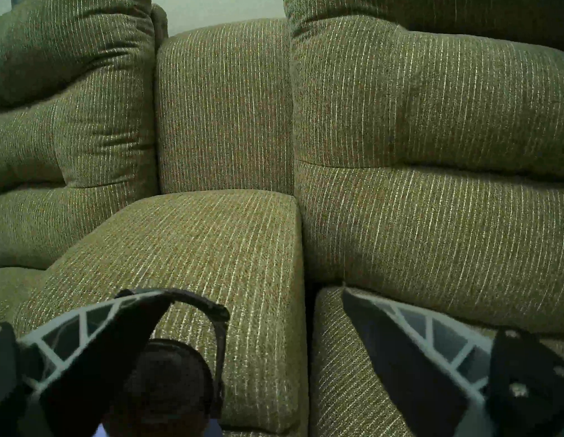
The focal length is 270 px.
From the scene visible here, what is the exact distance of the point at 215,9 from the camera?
2.317 ft

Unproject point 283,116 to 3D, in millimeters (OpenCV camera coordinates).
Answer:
(6, -201, 531)

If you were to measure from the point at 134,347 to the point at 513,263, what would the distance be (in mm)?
421

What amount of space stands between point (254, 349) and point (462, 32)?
489mm

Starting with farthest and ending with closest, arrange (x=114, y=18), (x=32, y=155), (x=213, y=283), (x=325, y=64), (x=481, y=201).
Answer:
(x=32, y=155) > (x=114, y=18) > (x=325, y=64) > (x=481, y=201) > (x=213, y=283)

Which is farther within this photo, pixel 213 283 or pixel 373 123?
pixel 373 123

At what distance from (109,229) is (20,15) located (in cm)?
53.7

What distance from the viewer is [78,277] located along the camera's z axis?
255mm

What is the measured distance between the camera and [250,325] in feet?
0.699

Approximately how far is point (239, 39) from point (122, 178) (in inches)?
14.23

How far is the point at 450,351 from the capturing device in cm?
6.6

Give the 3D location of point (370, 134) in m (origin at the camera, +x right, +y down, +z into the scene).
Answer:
(0.129, -0.121, 0.395)

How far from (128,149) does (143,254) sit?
302 millimetres

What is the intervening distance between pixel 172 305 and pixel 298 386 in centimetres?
13.1

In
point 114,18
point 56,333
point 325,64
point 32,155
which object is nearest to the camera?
point 56,333

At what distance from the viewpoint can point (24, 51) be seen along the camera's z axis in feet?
1.310

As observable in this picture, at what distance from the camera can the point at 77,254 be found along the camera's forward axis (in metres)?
0.296

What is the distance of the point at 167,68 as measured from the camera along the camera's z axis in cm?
52.3

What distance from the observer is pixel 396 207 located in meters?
0.400

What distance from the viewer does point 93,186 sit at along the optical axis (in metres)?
0.469

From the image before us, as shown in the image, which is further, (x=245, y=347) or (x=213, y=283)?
(x=213, y=283)

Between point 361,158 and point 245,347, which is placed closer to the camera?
point 245,347

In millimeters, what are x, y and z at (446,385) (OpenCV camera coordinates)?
(40, 40, 59)
